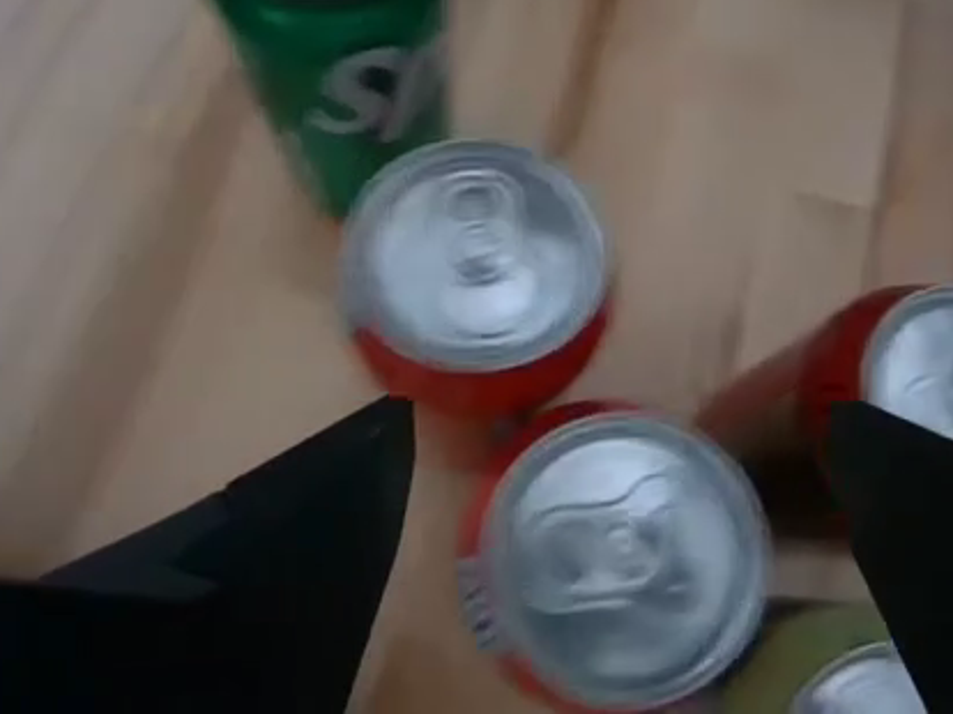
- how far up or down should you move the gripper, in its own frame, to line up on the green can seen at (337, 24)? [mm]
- It's 58 mm up.
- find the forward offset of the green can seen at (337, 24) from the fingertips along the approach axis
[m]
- Roughly 0.102 m ahead of the tips.
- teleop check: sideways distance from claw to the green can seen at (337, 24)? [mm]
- Roughly 66 mm left.
